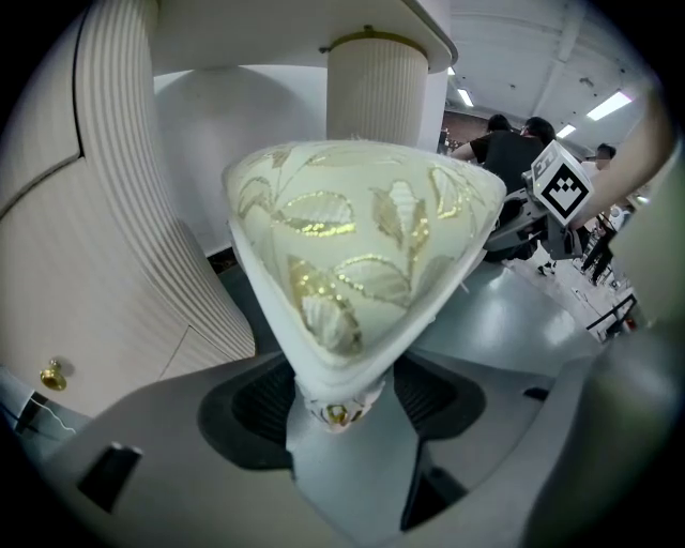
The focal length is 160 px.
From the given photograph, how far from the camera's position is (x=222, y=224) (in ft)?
1.74
